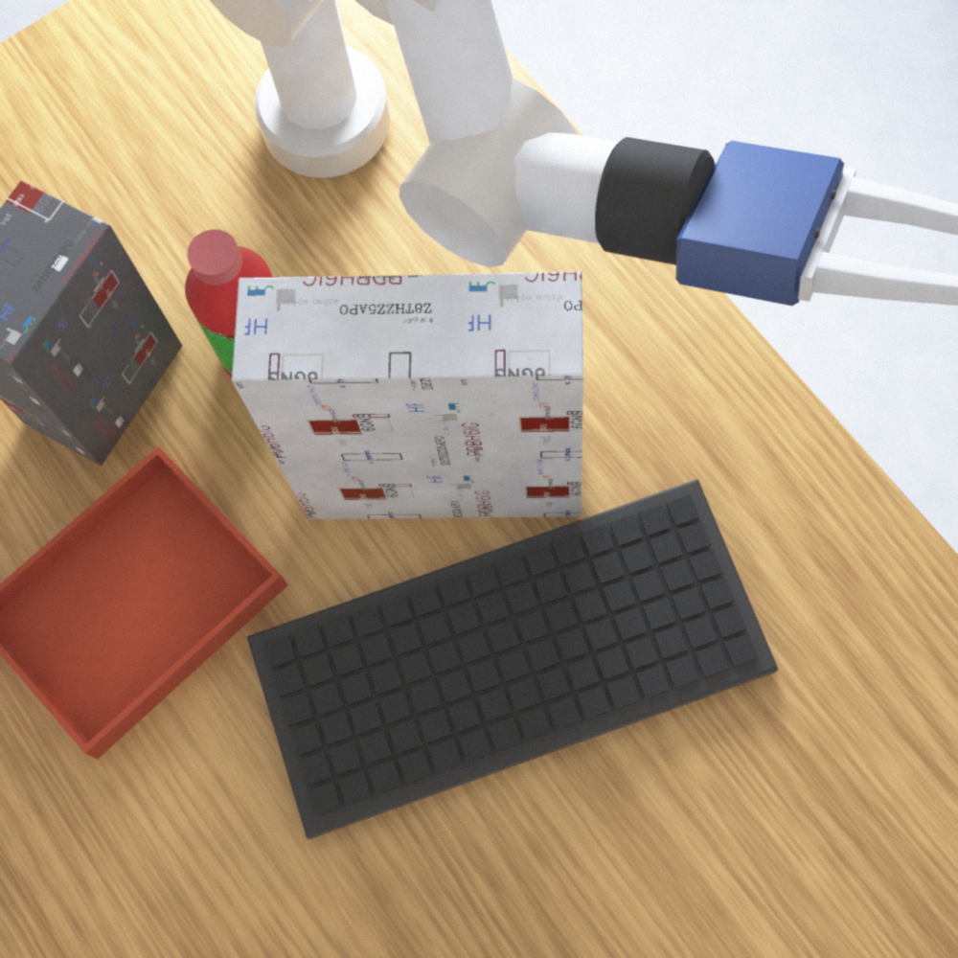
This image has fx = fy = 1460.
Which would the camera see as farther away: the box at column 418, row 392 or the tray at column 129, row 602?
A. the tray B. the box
A
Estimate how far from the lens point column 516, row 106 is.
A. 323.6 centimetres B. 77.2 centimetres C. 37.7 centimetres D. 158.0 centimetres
B
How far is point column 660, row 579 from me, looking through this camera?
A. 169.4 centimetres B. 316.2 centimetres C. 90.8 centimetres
C
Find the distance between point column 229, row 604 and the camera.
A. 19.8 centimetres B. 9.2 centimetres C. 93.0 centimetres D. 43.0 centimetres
C
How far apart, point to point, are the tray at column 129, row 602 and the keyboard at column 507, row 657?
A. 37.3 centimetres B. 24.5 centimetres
B
